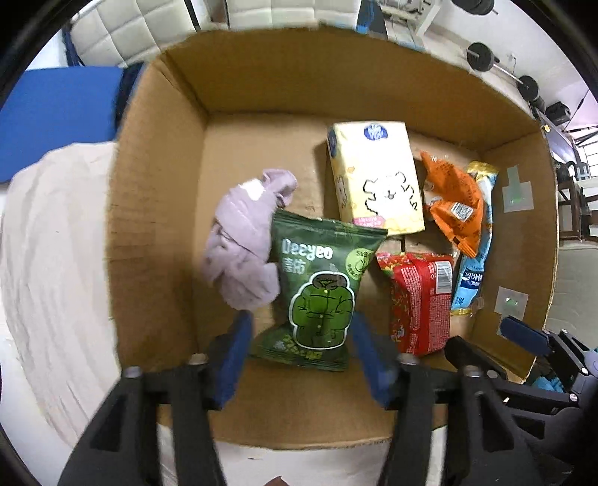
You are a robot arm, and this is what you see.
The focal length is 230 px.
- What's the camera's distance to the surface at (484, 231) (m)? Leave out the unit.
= 0.175
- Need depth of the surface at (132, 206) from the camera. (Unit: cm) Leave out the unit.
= 11.0
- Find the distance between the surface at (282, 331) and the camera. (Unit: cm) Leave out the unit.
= 17.9
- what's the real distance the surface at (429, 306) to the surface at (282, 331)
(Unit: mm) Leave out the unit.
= 132
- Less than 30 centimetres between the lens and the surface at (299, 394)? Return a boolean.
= true
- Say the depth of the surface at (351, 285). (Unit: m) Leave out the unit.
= 0.157
